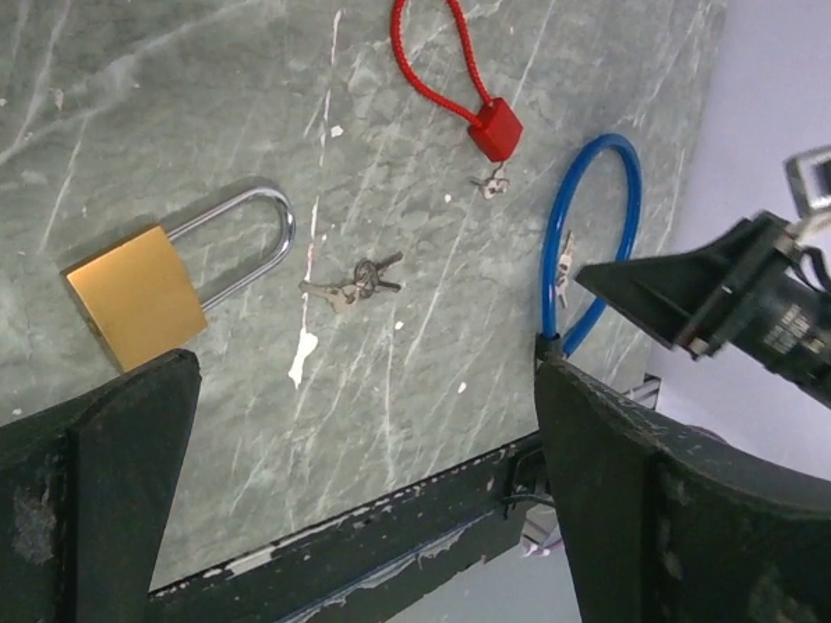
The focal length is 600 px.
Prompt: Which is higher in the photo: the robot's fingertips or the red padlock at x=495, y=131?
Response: the red padlock at x=495, y=131

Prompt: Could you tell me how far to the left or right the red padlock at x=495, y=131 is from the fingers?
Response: 7.7 centimetres right

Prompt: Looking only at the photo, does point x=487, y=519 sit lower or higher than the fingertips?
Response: lower

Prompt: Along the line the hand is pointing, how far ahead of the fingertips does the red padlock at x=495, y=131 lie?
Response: 26.6 centimetres

